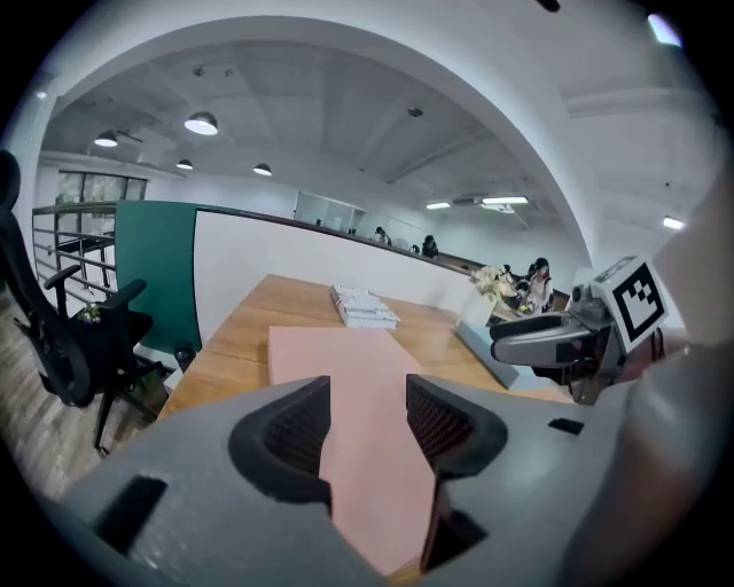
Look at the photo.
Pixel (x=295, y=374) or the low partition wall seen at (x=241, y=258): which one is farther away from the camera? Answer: the low partition wall seen at (x=241, y=258)
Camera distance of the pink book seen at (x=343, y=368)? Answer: 0.23 m
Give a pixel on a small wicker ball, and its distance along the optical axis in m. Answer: This photo doesn't show any small wicker ball.
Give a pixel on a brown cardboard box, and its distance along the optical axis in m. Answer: No brown cardboard box in view, so I can't say.
